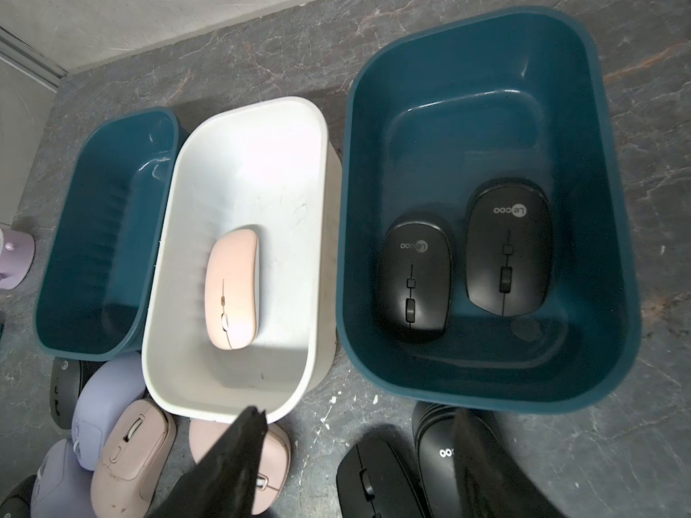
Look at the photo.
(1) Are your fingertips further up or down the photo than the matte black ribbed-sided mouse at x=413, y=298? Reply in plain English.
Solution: In the photo, the fingertips appear further down.
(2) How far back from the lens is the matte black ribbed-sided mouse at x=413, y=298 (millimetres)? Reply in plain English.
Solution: The depth is 220 mm.
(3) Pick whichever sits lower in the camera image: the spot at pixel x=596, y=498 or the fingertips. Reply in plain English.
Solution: The spot at pixel x=596, y=498 is lower in the camera image.
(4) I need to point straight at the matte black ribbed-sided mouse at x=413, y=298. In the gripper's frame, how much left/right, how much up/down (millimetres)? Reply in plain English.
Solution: To center the matte black ribbed-sided mouse at x=413, y=298 on the tool axis, the gripper moves 37 mm to the right and 40 mm down.
